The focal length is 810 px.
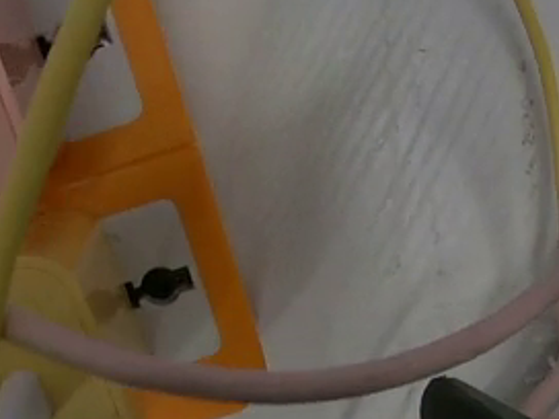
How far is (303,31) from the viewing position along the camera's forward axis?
0.600 ft

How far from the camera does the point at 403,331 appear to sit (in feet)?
0.649

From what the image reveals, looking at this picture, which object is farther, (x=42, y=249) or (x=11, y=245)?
(x=42, y=249)

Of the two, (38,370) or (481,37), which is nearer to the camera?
(38,370)

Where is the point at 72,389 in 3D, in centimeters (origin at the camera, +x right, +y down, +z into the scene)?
(-3.0, 2.6, 11.2)

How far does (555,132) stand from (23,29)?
11.8 cm

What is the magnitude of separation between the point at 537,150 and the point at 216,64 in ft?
0.249

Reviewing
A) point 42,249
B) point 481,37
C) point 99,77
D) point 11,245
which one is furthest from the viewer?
point 481,37

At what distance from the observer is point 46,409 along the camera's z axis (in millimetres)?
110

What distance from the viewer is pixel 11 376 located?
0.110 metres

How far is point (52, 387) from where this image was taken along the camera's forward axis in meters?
0.111

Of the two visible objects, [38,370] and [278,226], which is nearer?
[38,370]

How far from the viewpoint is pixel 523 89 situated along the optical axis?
0.191m

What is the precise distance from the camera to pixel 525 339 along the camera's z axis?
20.2 cm

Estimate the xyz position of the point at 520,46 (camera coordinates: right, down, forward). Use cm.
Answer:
(5.3, -3.6, 19.0)

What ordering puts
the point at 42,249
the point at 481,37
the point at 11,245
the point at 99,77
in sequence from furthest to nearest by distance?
the point at 481,37, the point at 99,77, the point at 42,249, the point at 11,245

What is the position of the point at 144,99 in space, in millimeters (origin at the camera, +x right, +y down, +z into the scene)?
(-25, -20, 149)

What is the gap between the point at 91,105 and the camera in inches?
5.83

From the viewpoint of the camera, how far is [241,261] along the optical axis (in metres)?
0.190

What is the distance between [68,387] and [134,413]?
0.040ft

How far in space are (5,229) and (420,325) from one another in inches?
5.04

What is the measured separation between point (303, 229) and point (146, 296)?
0.159 feet

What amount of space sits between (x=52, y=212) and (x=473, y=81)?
3.90 inches
